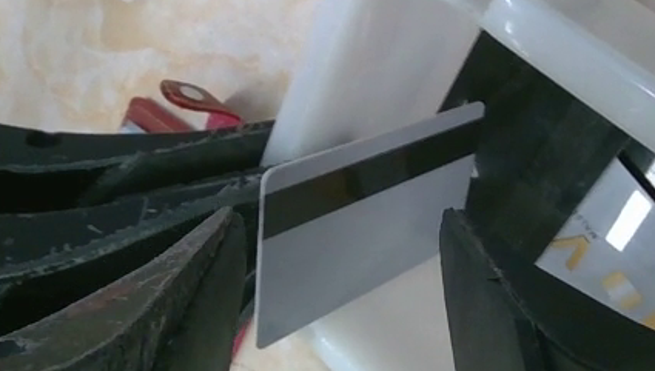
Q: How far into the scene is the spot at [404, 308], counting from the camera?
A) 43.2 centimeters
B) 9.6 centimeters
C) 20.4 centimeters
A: C)
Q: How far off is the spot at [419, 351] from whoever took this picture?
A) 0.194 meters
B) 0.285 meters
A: A)
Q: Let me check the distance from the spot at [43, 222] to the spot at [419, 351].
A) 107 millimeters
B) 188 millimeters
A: A)
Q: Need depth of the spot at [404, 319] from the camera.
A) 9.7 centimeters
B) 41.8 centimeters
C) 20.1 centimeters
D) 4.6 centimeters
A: C)
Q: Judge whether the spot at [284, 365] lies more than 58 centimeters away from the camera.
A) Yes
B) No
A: B)
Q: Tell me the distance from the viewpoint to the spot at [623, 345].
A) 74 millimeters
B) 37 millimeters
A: A)
